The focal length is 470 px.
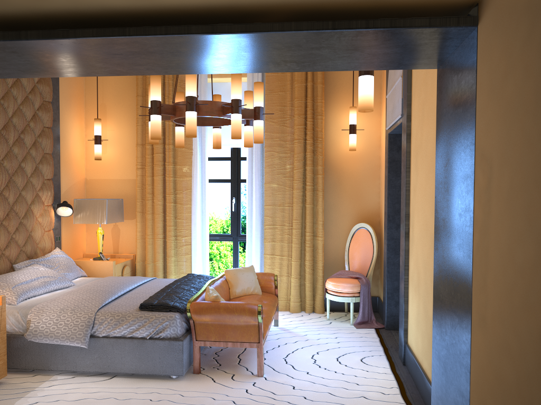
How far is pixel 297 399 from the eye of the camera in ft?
11.1

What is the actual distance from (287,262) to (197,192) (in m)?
1.45

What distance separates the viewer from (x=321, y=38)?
1834 mm

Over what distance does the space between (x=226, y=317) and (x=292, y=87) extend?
3.23 meters

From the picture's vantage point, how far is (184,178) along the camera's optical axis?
601 cm

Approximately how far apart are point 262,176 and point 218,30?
13.9 feet

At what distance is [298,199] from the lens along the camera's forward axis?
5800 mm

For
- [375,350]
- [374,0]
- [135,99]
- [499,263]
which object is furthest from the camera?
[135,99]

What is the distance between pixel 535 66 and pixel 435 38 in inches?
25.8

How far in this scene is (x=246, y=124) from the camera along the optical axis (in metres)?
4.46

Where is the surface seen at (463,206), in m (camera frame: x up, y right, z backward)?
(0.02, 0.76, -1.84)

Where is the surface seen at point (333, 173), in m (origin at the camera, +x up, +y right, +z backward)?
(0.50, 0.80, -5.97)

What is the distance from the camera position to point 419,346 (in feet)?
11.9

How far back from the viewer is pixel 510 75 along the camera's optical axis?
4.60 ft

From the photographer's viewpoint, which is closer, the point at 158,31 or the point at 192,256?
the point at 158,31

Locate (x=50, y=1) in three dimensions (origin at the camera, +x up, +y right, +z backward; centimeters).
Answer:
(77, -80, -171)

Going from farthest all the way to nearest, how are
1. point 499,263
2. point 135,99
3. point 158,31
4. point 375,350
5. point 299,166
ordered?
point 135,99 > point 299,166 > point 375,350 > point 158,31 > point 499,263

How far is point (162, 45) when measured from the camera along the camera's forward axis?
192 centimetres

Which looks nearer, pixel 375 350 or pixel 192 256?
pixel 375 350

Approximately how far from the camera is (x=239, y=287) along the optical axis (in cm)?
497

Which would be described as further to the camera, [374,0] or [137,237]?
[137,237]

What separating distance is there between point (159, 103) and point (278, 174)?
230 cm

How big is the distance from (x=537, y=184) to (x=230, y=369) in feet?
10.6
